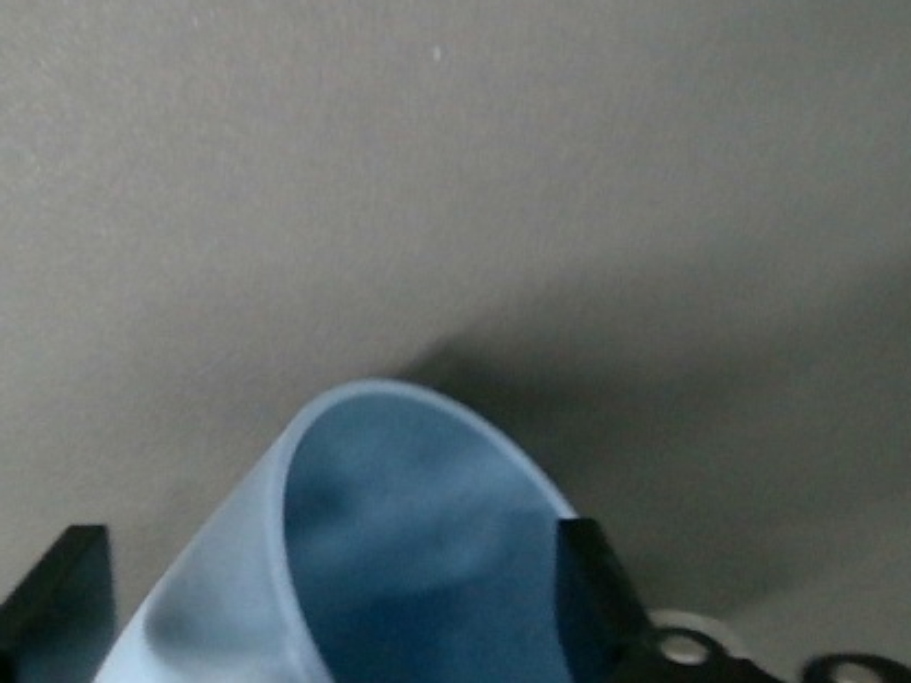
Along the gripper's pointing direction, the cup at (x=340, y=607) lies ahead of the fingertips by 1.2 centimeters.
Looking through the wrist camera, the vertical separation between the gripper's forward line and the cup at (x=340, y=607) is 1.1 centimeters down.
